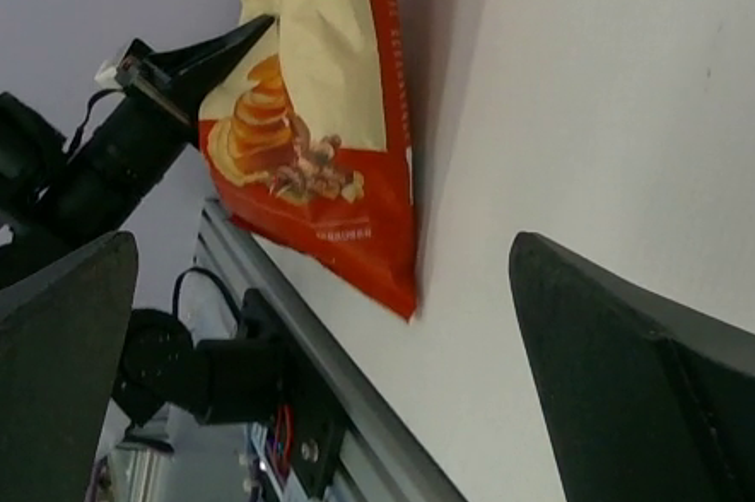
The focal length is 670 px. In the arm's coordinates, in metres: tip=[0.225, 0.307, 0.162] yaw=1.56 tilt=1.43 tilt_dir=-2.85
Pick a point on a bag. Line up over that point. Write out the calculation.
Bag: pixel (304, 130)
Where the gripper would land: (747, 293)
Offset right in the picture ≈ -0.177 m
Offset up in the picture ≈ 0.114 m
Picture right, in the arm's axes = (cos(yaw), sin(yaw)) = (cos(1.56), sin(1.56)) = (0.011, 1.000)
Picture up, in the arm's axes = (-sin(yaw), cos(yaw)) = (-1.000, 0.011)
Move = offset right × picture right + offset up × picture up = -0.177 × (0.011, 1.000) + 0.114 × (-1.000, 0.011) = (-0.116, -0.176) m
New position = tip + move = (0.225, 0.307) + (-0.116, -0.176) = (0.109, 0.131) m
Length of the move = √((-0.116)² + (-0.176)²) = 0.211 m
Lined up before moving (within 0.02 m)? 0.211 ≥ 0.02, so no
